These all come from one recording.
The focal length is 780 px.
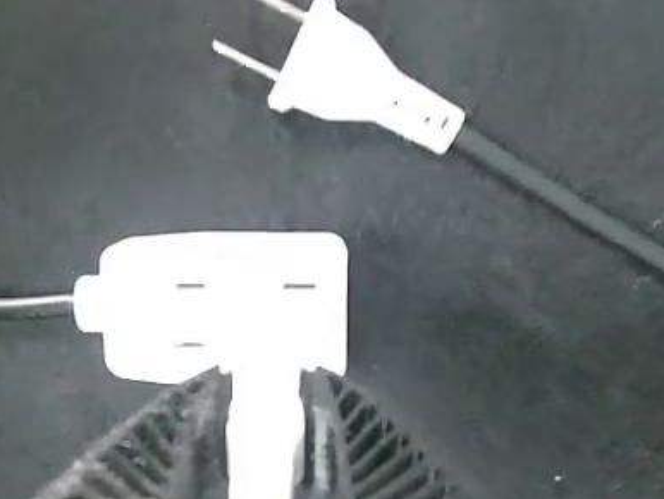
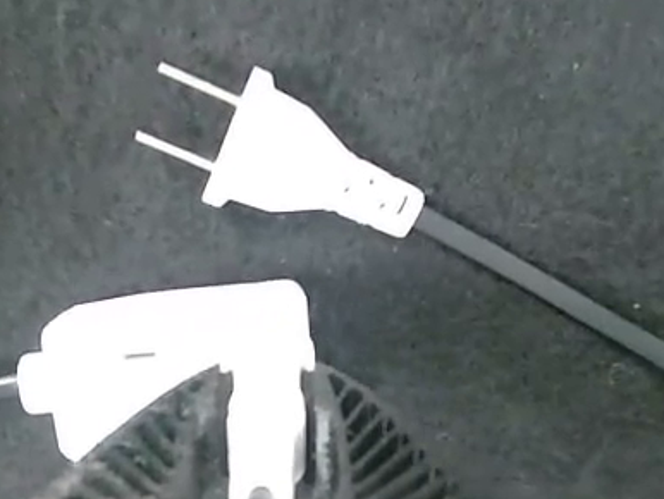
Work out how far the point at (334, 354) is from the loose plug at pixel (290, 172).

4.0cm

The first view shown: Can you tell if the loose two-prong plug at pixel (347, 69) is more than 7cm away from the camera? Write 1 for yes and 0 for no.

1

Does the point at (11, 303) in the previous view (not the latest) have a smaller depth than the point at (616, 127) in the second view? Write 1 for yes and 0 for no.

0

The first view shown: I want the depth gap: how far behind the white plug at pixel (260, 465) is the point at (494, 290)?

5.7cm

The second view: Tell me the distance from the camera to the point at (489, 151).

14.7cm

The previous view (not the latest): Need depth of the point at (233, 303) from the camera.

14.9cm

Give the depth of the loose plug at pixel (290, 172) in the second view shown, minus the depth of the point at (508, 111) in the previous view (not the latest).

-3.2cm

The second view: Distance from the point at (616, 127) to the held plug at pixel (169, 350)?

9.1cm

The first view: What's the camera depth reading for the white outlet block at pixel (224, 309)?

14.9cm

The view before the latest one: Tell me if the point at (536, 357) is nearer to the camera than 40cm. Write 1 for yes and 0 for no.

1

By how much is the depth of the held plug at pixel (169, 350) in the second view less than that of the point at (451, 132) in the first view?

2.2cm

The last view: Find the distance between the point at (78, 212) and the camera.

15.1cm

